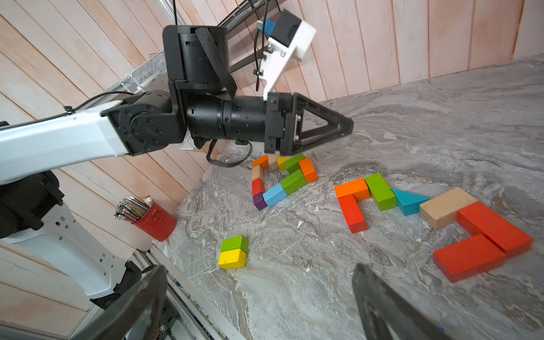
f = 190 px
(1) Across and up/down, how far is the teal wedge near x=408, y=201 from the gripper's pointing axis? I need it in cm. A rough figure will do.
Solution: Right: 25 centimeters / down: 10 centimeters.
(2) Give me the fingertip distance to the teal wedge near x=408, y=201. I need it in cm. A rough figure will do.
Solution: About 33 centimeters.
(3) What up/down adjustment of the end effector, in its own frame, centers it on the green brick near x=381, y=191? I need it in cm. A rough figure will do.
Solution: Down: 10 centimeters.
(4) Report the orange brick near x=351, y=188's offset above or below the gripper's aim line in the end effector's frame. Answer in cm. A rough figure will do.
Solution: Down: 12 centimeters.
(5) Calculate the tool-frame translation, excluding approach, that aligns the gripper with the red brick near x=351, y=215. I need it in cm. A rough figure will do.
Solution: Right: 16 centimeters / down: 14 centimeters.
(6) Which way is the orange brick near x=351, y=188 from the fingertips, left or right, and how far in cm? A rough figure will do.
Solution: Right: 18 centimeters.
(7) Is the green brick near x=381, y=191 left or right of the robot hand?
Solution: Right.
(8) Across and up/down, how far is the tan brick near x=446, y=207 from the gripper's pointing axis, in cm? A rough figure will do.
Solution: Right: 28 centimeters / down: 9 centimeters.
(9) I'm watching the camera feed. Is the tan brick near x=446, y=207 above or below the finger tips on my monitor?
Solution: Above.
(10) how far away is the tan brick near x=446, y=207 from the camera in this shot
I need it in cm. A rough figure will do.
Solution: About 28 centimeters.
